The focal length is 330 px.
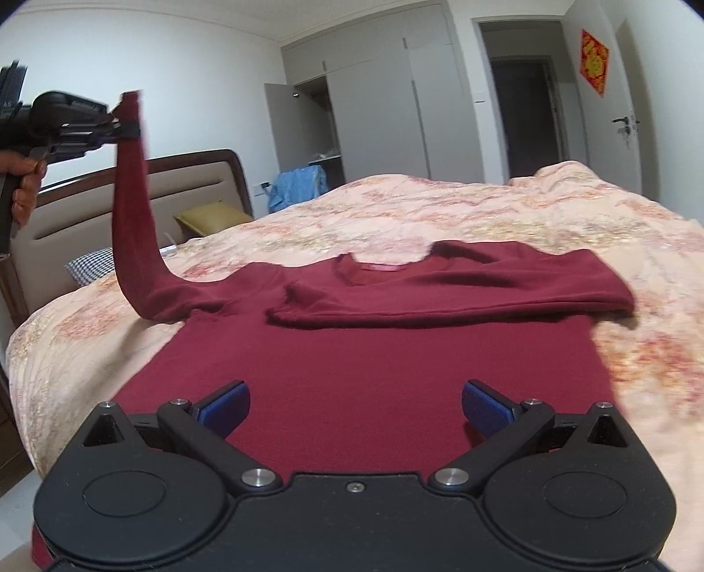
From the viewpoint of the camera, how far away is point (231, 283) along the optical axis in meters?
0.45

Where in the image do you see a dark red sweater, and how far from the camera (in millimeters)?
[365,365], 221 millimeters

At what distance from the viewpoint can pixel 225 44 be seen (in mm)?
2064

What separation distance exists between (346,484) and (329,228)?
81.9cm

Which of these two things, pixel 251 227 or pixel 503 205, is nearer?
pixel 503 205

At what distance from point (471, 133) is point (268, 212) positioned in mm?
1901

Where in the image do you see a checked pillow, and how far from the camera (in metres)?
[89, 265], 1.031 metres

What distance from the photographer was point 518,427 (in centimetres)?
7.4

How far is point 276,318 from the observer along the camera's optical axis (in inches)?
12.32

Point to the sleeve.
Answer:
(129, 211)

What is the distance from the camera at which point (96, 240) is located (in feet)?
4.14

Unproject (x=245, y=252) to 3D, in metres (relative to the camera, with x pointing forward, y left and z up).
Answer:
(0.758, 0.267, 0.121)

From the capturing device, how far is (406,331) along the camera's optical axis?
251mm

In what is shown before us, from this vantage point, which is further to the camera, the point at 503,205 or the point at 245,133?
the point at 245,133

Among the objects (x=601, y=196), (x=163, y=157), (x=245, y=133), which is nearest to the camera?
(x=601, y=196)

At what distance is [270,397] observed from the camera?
0.20 meters

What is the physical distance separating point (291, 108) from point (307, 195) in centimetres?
113.0

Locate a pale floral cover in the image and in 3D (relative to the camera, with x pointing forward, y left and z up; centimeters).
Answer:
(572, 211), at (53.8, -43.4, 18.1)

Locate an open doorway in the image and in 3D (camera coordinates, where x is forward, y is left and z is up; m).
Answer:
(528, 110), at (3.133, -2.114, 2.354)

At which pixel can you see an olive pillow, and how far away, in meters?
[210,218], 1.739 meters

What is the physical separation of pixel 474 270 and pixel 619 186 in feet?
7.57

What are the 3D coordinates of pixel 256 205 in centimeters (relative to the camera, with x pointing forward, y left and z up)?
(264.0, 84.5, 82.4)

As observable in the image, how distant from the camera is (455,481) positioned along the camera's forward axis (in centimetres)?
5.5
